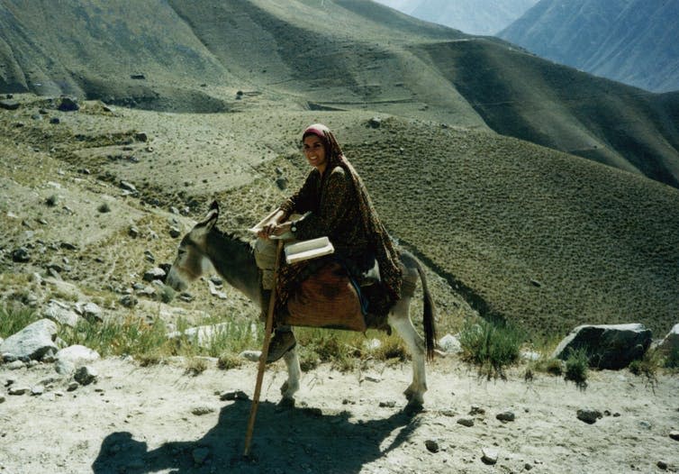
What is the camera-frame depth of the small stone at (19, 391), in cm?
573.4
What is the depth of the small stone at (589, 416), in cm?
567.2
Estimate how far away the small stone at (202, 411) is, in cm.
558.2
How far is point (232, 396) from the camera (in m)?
5.96
